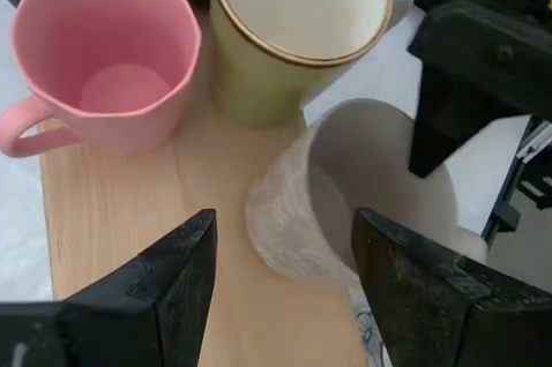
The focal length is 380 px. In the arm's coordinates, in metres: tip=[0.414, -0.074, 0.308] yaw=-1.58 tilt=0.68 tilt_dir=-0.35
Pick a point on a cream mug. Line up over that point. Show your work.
Cream mug: pixel (300, 22)
Where the gripper would land: (187, 260)
Gap right in the picture ≈ 0.026 m
Gap up in the picture ≈ 0.107 m
Picture right, in the arm's axes = (cos(yaw), sin(yaw)) = (cos(-1.58), sin(-1.58)) = (-0.009, -1.000)
Picture up, in the arm's axes = (-sin(yaw), cos(yaw)) = (1.000, -0.009)
Move = gap right × picture right + gap up × picture up = 0.026 × (-0.009, -1.000) + 0.107 × (1.000, -0.009) = (0.107, -0.027) m
Target = tip + move = (0.414, -0.074) + (0.107, -0.027) = (0.521, -0.101) m
Distance to move = √(0.107² + (-0.027)²) = 0.110 m
Lined up before moving (within 0.02 m)? 0.110 ≥ 0.02, so no
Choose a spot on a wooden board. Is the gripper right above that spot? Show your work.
Wooden board: pixel (133, 218)
Where the gripper would land: (187, 260)
Gap right in the picture ≈ -0.051 m
Gap up in the picture ≈ 0.024 m
Picture right, in the arm's axes = (cos(yaw), sin(yaw)) = (cos(-1.58), sin(-1.58)) = (-0.009, -1.000)
Picture up, in the arm's axes = (-sin(yaw), cos(yaw)) = (1.000, -0.009)
Move = gap right × picture right + gap up × picture up = -0.051 × (-0.009, -1.000) + 0.024 × (1.000, -0.009) = (0.024, 0.051) m
Target = tip + move = (0.414, -0.074) + (0.024, 0.051) = (0.438, -0.023) m
Distance to move = √(0.024² + 0.051²) = 0.056 m
Lined up (within 0.02 m)? 0.056 ≥ 0.02, so no
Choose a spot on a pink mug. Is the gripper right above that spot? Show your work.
Pink mug: pixel (110, 51)
Where the gripper would land: (187, 260)
Gap right in the picture ≈ -0.073 m
Gap up in the picture ≈ 0.128 m
Picture right, in the arm's axes = (cos(yaw), sin(yaw)) = (cos(-1.58), sin(-1.58)) = (-0.009, -1.000)
Picture up, in the arm's axes = (-sin(yaw), cos(yaw)) = (1.000, -0.009)
Move = gap right × picture right + gap up × picture up = -0.073 × (-0.009, -1.000) + 0.128 × (1.000, -0.009) = (0.129, 0.072) m
Target = tip + move = (0.414, -0.074) + (0.129, 0.072) = (0.543, -0.002) m
Distance to move = √(0.129² + 0.072²) = 0.148 m
Lined up (within 0.02 m)? 0.148 ≥ 0.02, so no
